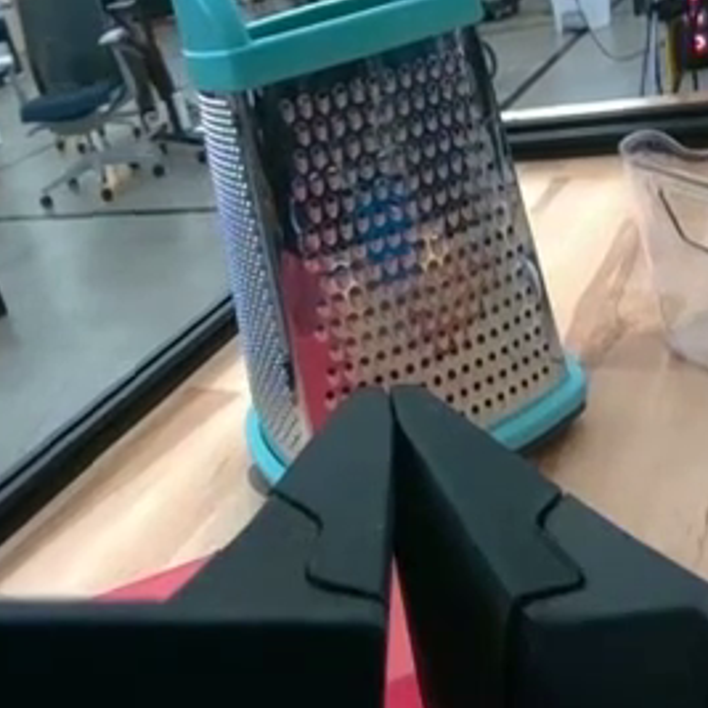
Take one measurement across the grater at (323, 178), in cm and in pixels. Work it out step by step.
Actual size ≈ 11.8 cm
Edges: (218, 204), (504, 135)
Apparent size = sqrt((504 - 218)^2 + (204 - 135)^2) = 294 px
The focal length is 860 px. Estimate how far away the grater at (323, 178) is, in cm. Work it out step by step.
Distance from the camera = focal length * actual size / apparent size = 860 * 11.8 / 294 = 34.5 cm
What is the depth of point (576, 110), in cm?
82.0
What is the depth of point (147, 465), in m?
0.440
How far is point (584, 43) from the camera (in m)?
4.637
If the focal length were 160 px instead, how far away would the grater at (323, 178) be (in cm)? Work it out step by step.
Distance from the camera = focal length * actual size / apparent size = 160 * 11.8 / 294 = 6.4 cm
